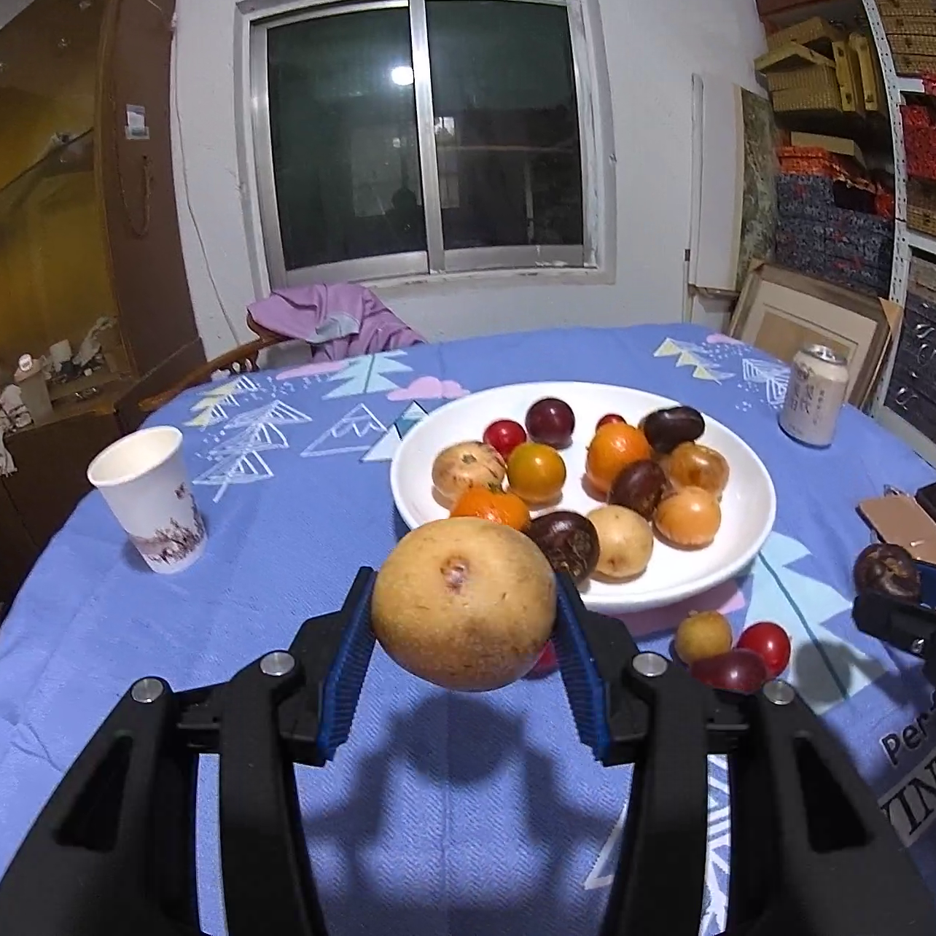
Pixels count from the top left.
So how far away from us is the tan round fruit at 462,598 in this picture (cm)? 9.2 cm
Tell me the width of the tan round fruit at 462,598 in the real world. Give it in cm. 4.2 cm
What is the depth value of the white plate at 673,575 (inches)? 9.0 in
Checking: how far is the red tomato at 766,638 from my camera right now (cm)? 16.2 cm
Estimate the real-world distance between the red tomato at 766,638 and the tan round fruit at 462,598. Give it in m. 0.166 m
